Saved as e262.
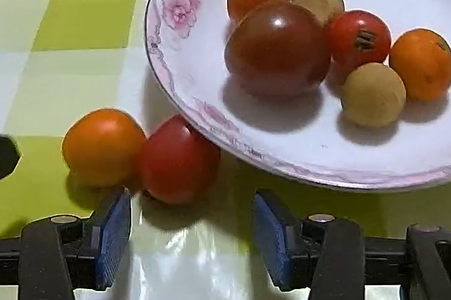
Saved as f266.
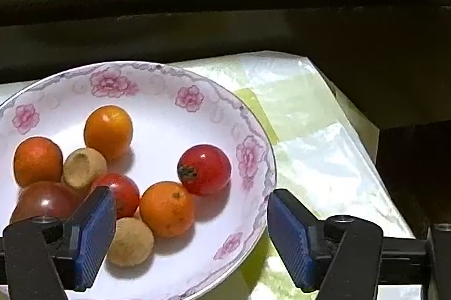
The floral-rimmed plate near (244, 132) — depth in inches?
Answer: Approx. 11.2 in.
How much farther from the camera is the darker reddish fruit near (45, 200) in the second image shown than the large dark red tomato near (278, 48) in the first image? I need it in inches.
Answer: 2.0 in.
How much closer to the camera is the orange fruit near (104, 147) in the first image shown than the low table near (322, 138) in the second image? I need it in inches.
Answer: 5.3 in.
